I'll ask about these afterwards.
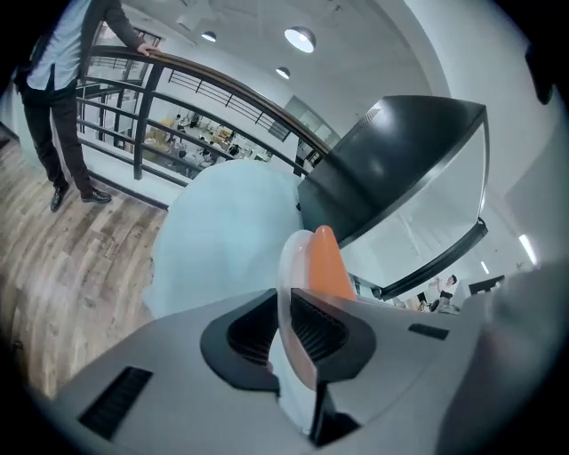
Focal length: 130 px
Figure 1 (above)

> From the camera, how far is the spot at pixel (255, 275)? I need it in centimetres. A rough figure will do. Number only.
21
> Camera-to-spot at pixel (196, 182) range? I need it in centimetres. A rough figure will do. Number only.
25
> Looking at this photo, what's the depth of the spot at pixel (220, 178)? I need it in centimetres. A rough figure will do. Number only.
30
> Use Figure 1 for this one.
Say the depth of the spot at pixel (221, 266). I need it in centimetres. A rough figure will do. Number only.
18
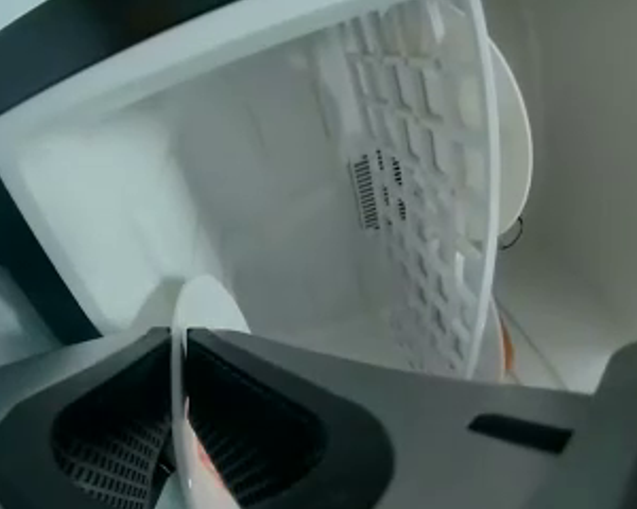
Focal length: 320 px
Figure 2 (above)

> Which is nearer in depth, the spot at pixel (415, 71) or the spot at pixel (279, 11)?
spot at pixel (279, 11)
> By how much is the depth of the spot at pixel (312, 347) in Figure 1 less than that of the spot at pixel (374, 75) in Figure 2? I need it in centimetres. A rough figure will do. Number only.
15
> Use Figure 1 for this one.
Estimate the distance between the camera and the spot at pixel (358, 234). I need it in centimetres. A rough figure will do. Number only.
21
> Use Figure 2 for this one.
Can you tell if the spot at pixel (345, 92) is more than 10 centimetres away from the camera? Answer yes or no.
Yes
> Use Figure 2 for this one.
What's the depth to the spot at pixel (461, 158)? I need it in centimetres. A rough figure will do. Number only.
18
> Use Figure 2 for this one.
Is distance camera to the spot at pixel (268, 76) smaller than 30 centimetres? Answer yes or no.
Yes
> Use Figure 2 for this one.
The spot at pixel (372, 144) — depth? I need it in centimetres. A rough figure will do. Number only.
30
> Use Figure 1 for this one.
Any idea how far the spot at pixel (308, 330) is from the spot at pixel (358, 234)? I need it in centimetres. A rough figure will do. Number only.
18
